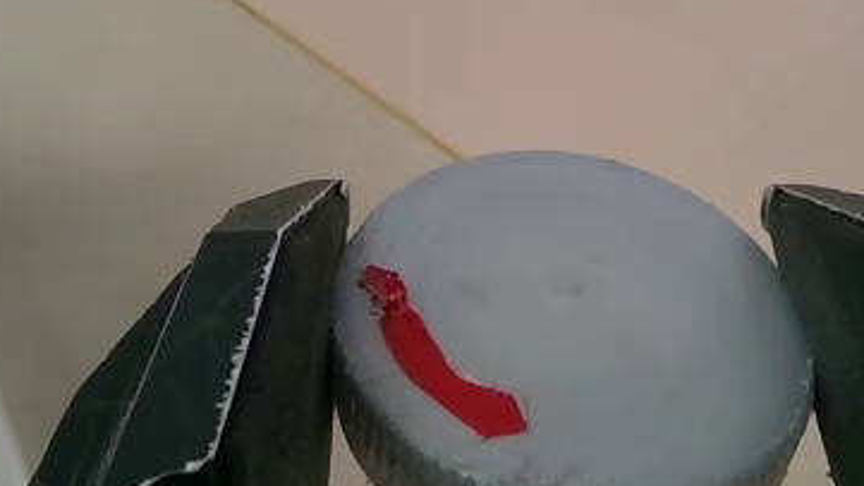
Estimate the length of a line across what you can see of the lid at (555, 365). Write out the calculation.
Real size ≈ 4.4 cm
Endpoints: (336, 365), (812, 365)
Apparent size = 812 − 336 = 476 px
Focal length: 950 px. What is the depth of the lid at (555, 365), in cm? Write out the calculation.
Depth = focal length × real size / apparent size = 950 × 4.4 / 476 = 8.8 cm
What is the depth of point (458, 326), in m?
0.085
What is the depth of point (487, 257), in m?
0.093
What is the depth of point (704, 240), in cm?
10.0
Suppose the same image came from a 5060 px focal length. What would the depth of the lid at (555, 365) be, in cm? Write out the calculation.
Depth = focal length × real size / apparent size = 5060 × 4.4 / 476 = 46.8 cm
